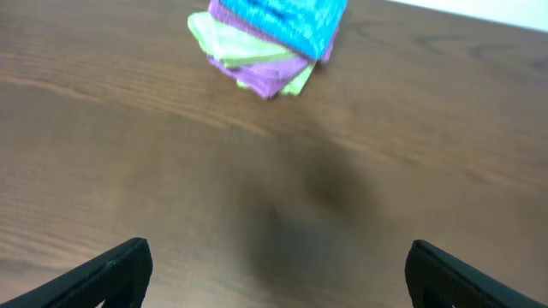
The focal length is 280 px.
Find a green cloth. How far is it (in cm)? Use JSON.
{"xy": [235, 47], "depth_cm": 32.0}
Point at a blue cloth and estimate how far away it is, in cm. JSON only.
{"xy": [300, 21], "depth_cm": 30.5}
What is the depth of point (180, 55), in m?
0.39
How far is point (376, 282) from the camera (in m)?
0.27
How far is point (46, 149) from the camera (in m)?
0.31
